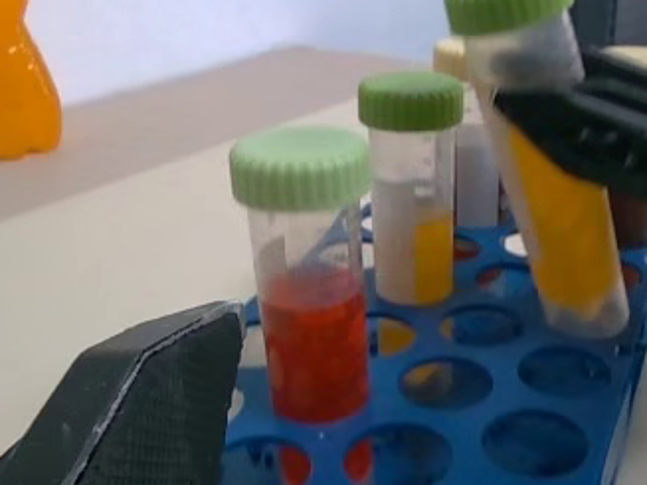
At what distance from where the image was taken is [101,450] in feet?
0.223

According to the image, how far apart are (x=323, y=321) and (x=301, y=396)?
23 millimetres

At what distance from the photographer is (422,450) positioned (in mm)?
208

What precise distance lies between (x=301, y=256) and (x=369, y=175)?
0.085 feet

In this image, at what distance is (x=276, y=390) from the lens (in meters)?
0.216

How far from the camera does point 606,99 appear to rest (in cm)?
20.4

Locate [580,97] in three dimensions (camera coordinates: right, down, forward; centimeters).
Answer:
(6.8, -3.8, 20.0)

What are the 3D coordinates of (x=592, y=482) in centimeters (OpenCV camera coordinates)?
(6.5, 5.9, 18.2)

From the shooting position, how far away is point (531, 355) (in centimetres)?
23.6

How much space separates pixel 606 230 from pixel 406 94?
0.073m

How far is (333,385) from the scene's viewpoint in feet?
0.691

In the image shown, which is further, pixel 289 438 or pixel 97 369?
pixel 289 438

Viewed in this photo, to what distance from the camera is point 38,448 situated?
0.224 ft

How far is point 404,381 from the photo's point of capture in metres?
0.234

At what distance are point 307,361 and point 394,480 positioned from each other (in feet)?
0.127

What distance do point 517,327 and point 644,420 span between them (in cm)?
6.4

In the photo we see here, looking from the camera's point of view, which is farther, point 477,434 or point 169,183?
point 169,183

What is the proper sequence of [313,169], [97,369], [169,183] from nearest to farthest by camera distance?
[97,369]
[313,169]
[169,183]

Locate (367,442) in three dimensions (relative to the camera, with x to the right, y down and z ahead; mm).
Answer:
(12, 54, 209)

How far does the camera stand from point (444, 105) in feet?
0.779

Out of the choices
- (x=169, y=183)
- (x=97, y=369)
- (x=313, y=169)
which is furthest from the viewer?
(x=169, y=183)
